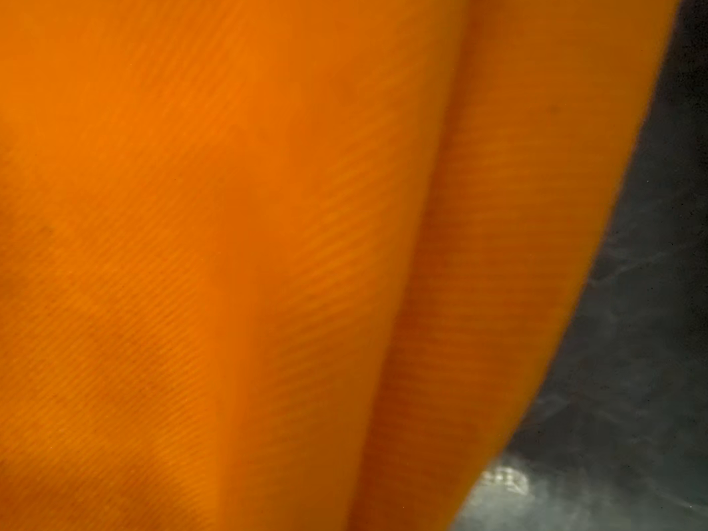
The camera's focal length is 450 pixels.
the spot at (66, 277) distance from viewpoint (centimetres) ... 7
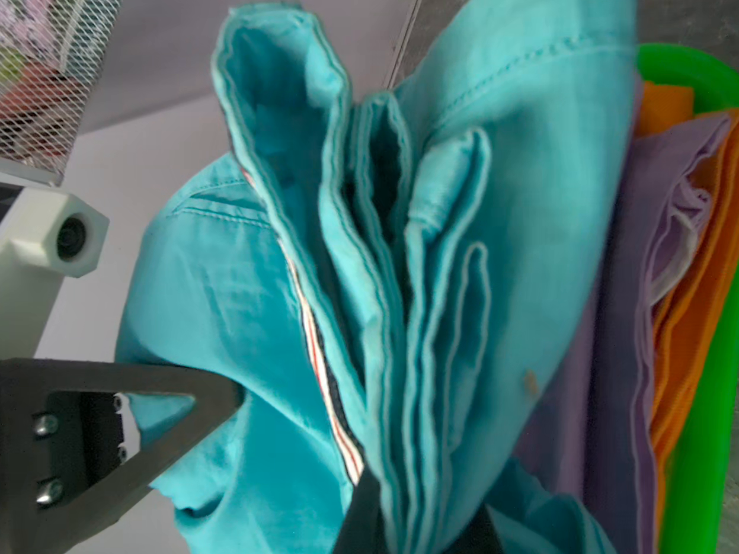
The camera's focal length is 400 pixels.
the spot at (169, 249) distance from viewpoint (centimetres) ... 18
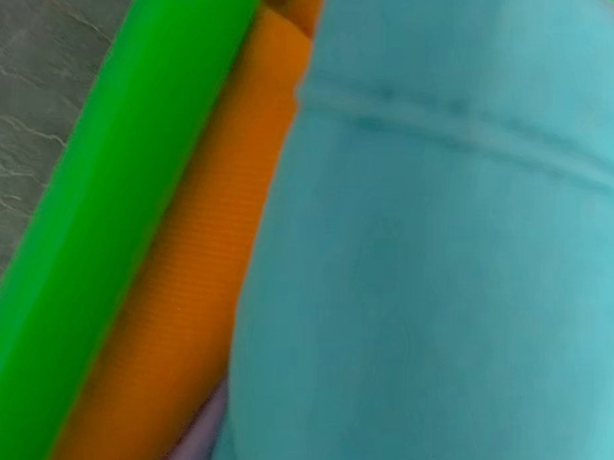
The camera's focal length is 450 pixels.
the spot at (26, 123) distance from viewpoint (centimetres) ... 14
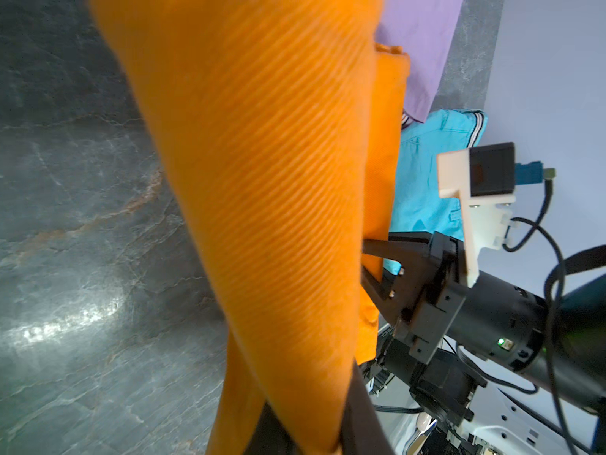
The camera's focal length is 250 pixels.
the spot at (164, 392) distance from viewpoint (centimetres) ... 22
